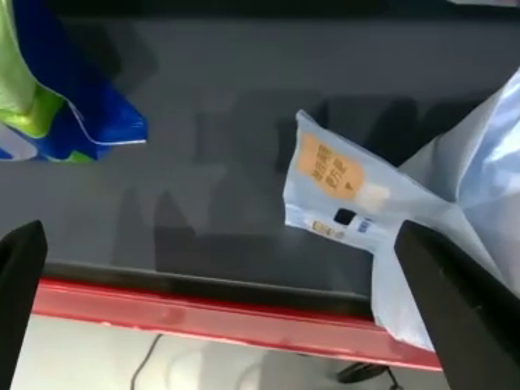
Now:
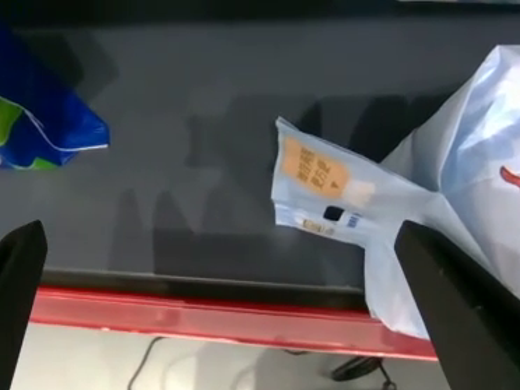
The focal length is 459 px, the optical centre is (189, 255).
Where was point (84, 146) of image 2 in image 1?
[121, 140]
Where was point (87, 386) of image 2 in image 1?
[91, 377]
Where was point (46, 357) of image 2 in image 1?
[51, 348]
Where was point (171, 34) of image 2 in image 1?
[214, 28]
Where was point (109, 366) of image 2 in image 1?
[114, 359]
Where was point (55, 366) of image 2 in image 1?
[59, 356]
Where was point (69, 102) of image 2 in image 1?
[107, 94]
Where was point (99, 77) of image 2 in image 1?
[139, 70]
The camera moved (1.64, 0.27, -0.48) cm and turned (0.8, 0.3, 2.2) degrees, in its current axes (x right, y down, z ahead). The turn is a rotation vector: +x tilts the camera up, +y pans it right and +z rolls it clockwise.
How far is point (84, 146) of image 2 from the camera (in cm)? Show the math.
Same point in image 1: (121, 140)
Lens distortion: small
With the camera's turn undone = (121, 140) rotated by (-0.8, -0.3, -2.2) degrees = (115, 149)
Parallax in x = 115 - 84 = 31 px
Pixels from centre = 115 - 189 = -74 px
Depth = (focal length * move right - pixels from centre * move ahead) / parallax = (459 * 1.64 - (-74) * (-0.48)) / 31 = (752.76 - 35.52) / 31 = 717.24 / 31 = 23.1 cm
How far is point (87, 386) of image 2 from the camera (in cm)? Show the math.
Same point in image 1: (91, 377)
Lens distortion: small
With the camera's turn undone = (91, 377) rotated by (-0.8, -0.3, -2.2) degrees = (93, 388)
Parallax in x = 93 - 87 = 6 px, too small to triangulate
Depth by eye: about 113.9 cm
